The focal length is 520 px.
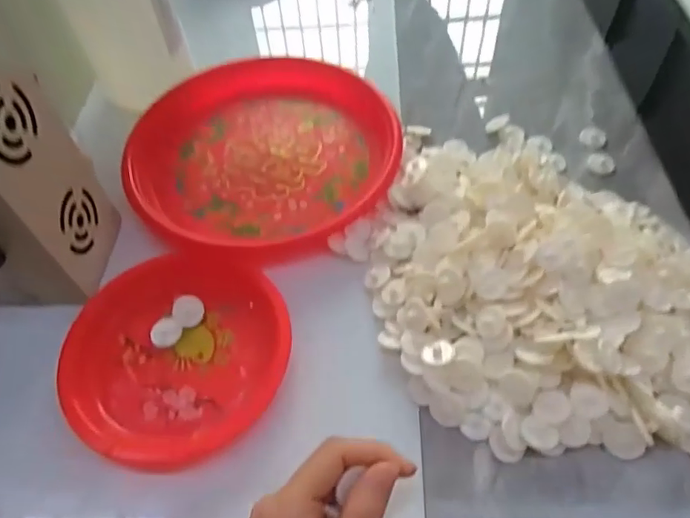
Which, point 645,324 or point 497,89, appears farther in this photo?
point 497,89

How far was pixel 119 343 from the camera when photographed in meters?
0.366

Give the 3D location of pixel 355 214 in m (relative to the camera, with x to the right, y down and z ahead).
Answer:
(0.009, -0.036, 0.419)

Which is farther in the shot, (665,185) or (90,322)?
(665,185)

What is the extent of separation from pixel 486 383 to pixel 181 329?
0.700 feet

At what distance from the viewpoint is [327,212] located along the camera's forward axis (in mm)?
428

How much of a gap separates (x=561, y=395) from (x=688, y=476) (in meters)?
0.083

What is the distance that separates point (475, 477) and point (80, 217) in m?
0.321

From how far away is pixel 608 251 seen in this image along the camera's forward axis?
354 mm

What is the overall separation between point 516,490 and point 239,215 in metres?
0.289

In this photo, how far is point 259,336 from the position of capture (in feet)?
1.186

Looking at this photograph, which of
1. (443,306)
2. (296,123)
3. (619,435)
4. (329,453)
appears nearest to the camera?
(329,453)

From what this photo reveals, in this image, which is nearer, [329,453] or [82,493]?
[329,453]

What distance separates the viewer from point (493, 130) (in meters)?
0.480

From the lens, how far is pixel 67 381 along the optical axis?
13.45 inches

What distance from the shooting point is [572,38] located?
0.561m

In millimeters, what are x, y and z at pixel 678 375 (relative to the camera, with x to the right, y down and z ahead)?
(206, 72, 318)

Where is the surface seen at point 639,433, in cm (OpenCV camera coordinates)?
(17.2, 10.2, 30.2)

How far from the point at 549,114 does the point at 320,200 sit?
241mm

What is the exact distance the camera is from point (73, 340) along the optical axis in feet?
1.163

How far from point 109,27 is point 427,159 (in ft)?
1.155

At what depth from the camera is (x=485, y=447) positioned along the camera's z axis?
0.320 metres

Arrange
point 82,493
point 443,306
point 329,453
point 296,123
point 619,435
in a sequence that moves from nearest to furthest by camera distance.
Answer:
point 329,453 → point 619,435 → point 443,306 → point 82,493 → point 296,123
